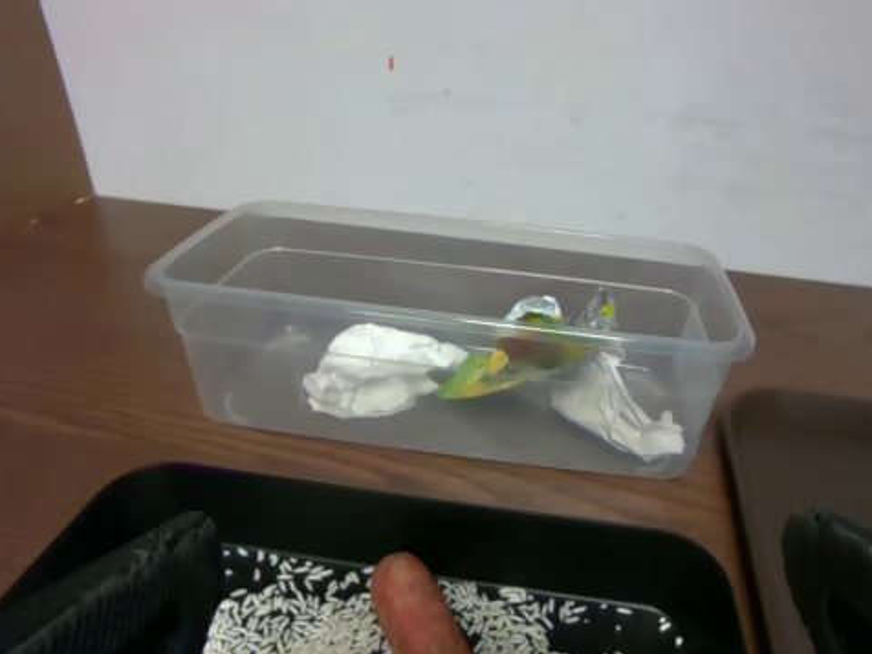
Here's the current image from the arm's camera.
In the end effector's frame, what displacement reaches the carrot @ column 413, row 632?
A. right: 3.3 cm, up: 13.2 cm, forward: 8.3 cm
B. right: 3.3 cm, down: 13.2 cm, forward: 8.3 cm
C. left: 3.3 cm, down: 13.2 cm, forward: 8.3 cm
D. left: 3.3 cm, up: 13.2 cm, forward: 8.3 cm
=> C. left: 3.3 cm, down: 13.2 cm, forward: 8.3 cm
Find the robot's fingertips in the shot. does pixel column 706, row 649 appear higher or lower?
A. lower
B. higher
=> A. lower
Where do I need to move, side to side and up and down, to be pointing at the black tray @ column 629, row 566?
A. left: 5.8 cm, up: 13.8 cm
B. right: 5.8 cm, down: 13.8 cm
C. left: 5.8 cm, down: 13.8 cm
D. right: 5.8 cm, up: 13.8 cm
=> B. right: 5.8 cm, down: 13.8 cm
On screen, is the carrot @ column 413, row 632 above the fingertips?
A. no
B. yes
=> A. no
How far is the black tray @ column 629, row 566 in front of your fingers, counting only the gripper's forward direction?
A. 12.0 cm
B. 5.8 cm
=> A. 12.0 cm
